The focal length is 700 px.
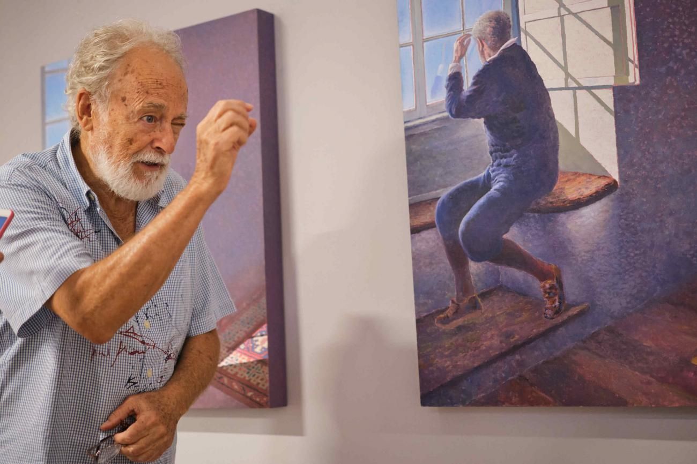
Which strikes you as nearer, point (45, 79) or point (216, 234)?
point (216, 234)

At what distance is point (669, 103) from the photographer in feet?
5.06

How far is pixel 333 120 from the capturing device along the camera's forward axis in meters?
2.03

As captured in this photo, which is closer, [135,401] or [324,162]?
[135,401]

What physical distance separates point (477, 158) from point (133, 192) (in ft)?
2.74

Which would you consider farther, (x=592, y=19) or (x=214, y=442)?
(x=214, y=442)

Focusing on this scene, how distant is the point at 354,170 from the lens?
1.98 meters

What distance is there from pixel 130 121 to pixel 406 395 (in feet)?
3.24

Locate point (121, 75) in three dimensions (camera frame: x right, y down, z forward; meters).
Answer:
(-0.44, -0.30, 1.36)

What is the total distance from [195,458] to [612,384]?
129 cm

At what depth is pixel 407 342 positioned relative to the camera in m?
1.85

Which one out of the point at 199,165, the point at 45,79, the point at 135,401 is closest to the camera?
the point at 199,165

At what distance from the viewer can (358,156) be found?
6.48ft

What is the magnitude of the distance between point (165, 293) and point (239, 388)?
68cm

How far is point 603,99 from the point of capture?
1.61m

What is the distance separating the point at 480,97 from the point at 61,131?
1594mm

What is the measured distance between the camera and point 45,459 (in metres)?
1.23

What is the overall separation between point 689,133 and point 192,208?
108 centimetres

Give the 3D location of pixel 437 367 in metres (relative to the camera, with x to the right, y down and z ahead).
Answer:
(0.22, 0.34, 1.76)

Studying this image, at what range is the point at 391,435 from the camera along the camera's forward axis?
185 cm

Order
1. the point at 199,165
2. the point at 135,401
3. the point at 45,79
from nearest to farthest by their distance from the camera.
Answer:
1. the point at 199,165
2. the point at 135,401
3. the point at 45,79

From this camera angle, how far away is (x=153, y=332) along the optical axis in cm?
142

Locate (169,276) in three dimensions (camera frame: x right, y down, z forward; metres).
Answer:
(-0.38, 0.09, 1.49)
